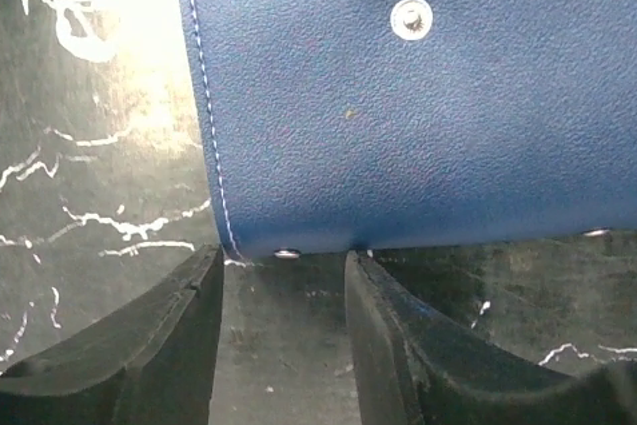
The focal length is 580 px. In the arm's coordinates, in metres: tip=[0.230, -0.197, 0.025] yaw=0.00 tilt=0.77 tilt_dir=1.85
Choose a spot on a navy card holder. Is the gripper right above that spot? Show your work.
Navy card holder: at (436, 27)
Where the gripper would land: (291, 252)
Offset right in the picture ≈ 0.037 m
Offset up in the picture ≈ 0.056 m
Picture right, in the arm's axes = (cos(yaw), sin(yaw)) = (cos(0.00), sin(0.00)) = (1.000, 0.000)
Picture up, in the arm's axes = (-sin(yaw), cos(yaw)) = (0.000, 1.000)
Move = offset right × picture right + offset up × picture up = 0.037 × (1.000, 0.000) + 0.056 × (0.000, 1.000) = (0.037, 0.056) m
Goal = tip + move = (0.230, -0.197) + (0.037, 0.056) = (0.267, -0.141) m
Length of the move = √(0.037² + 0.056²) = 0.067 m
Lined up (within 0.02 m)? 0.067 ≥ 0.02, so no
